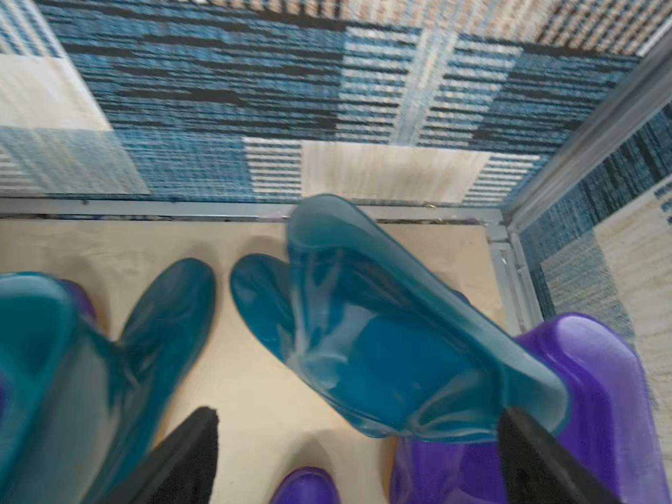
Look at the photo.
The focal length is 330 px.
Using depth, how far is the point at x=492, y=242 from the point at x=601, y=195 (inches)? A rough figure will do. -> 6 in
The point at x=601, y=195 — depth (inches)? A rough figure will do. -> 15 in
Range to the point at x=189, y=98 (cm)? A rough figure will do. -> 36 cm
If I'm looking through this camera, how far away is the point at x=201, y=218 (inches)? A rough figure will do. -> 19 in
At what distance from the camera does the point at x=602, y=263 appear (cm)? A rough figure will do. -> 40 cm
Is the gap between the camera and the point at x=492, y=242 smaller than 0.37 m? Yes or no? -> no
